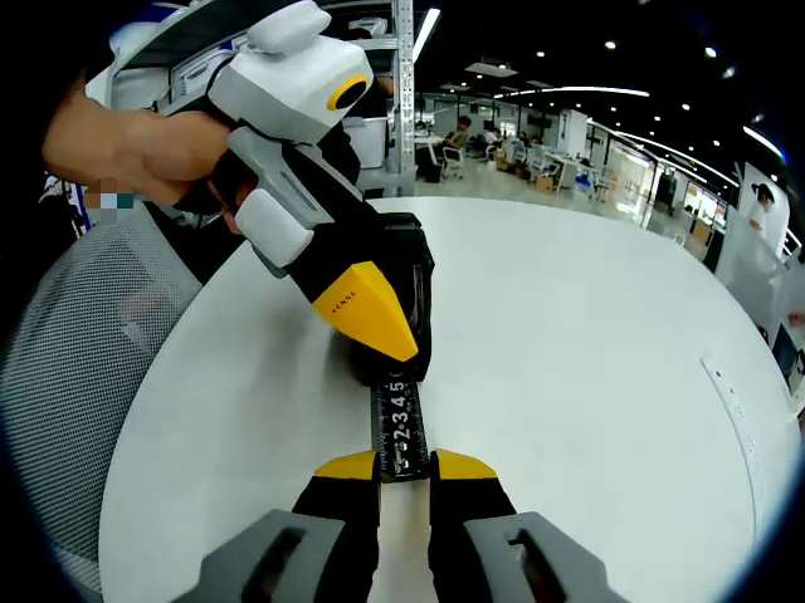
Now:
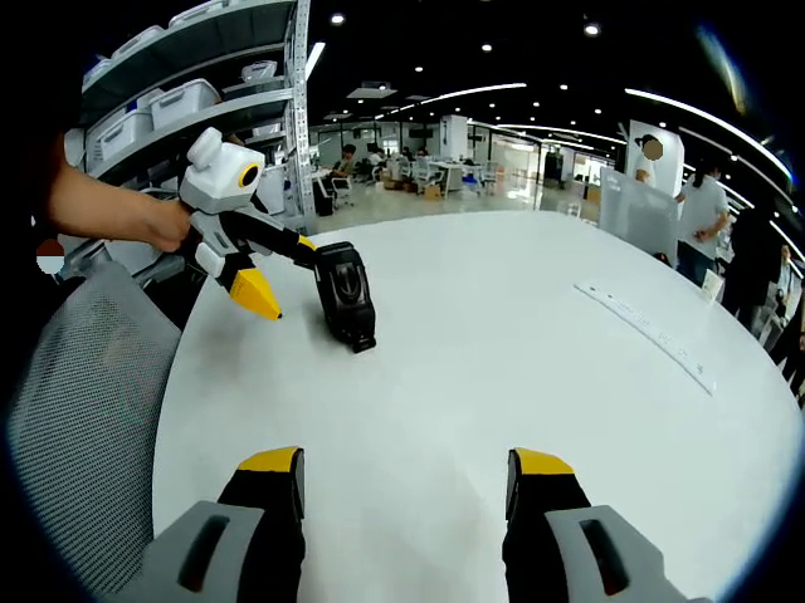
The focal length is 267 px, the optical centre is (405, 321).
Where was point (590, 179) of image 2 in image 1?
[699, 213]
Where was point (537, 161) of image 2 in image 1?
[651, 179]
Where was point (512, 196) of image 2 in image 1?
[621, 209]
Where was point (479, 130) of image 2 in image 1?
[598, 132]
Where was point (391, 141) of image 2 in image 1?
[509, 123]
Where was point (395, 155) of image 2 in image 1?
[511, 137]
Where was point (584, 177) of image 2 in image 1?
[693, 210]
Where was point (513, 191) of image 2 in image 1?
[623, 204]
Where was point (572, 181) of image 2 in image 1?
[682, 210]
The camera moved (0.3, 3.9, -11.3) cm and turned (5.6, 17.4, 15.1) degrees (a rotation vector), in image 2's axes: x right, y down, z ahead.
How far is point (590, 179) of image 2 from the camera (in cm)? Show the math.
Match in image 1: (699, 213)
Lens distortion: too large to triangulate
Depth by eye ≈ 398.0 cm
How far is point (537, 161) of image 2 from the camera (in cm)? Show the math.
Match in image 1: (651, 179)
Lens distortion: too large to triangulate
Depth by eye ≈ 437.8 cm
